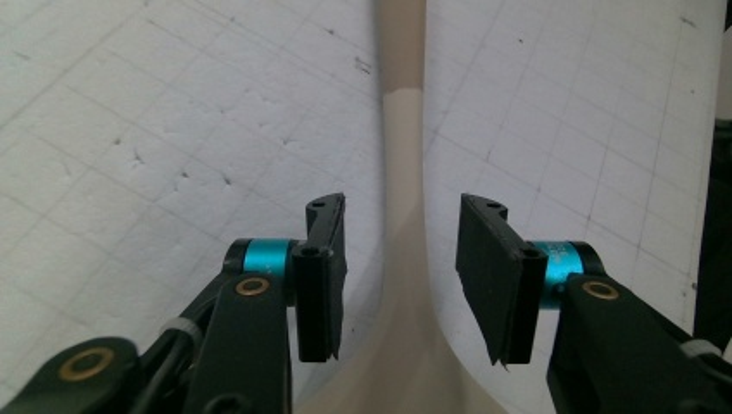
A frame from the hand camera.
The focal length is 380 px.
ok so the spatula at pixel (403, 171) and the point at (539, 142), which one is further away from the camera in this shot
the point at (539, 142)
Check which of the point at (26, 326) and the point at (549, 61) is farther from the camera.
the point at (549, 61)
Could you estimate how far the point at (658, 375) is from the camera?
2.0 inches
Guess how far the point at (128, 169) is from the lens.
4.9 inches
Report the depth value at the point at (394, 326).
4.4 inches
